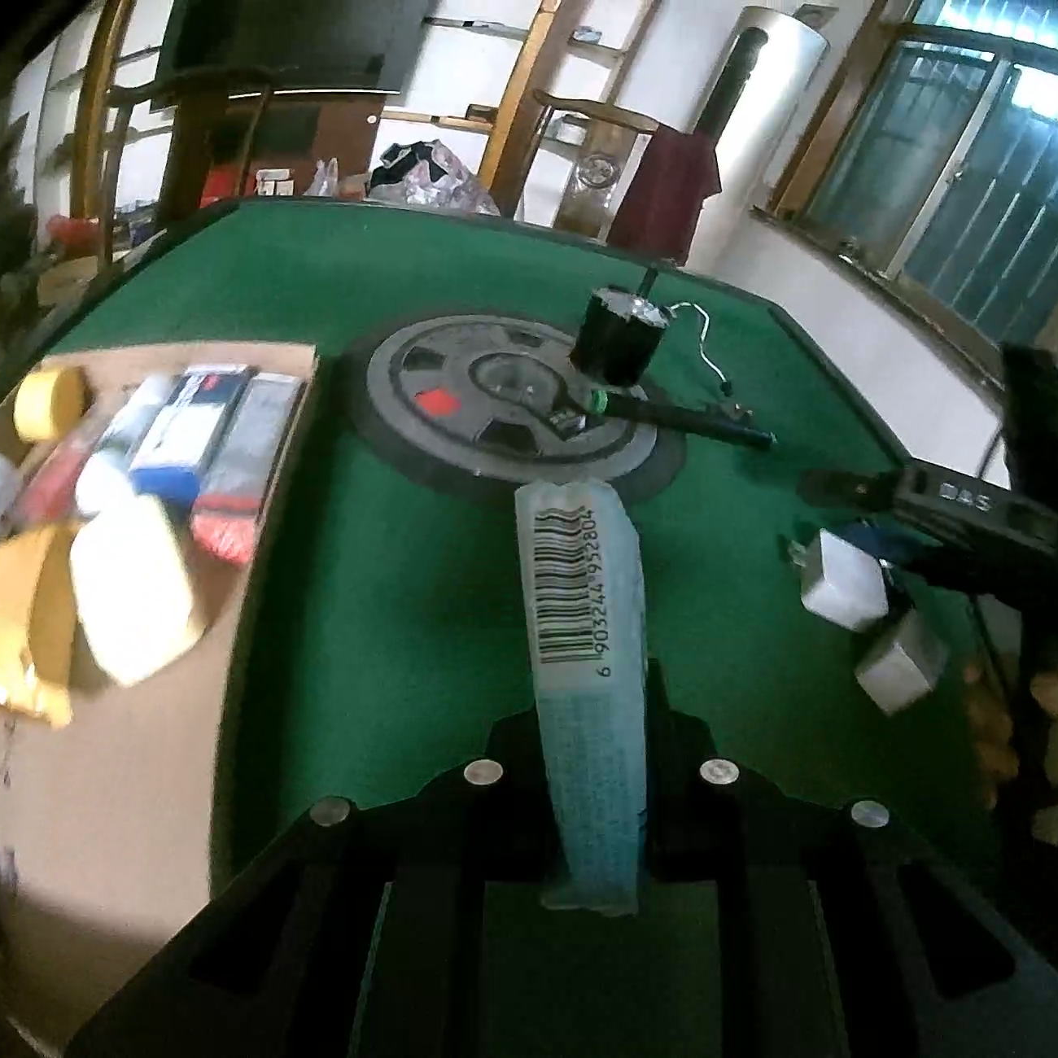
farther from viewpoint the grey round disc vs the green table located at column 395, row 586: the grey round disc
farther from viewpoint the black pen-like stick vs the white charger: the black pen-like stick
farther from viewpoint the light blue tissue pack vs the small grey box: the small grey box
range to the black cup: 30.8 centimeters
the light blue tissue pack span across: 1.7 centimeters
